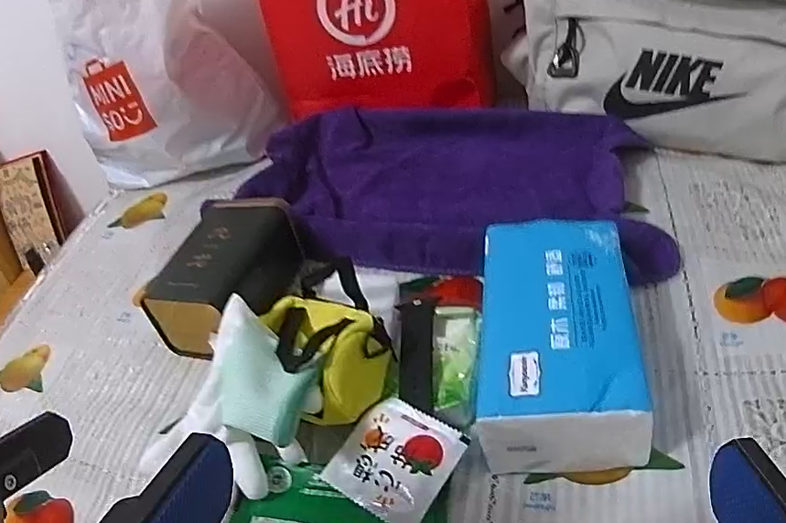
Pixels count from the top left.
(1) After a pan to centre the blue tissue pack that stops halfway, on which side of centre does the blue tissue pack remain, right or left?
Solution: right
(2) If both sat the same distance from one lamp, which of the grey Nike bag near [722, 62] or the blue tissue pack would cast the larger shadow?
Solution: the grey Nike bag
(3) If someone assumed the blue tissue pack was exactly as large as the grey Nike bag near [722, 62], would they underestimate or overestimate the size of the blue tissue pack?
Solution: overestimate
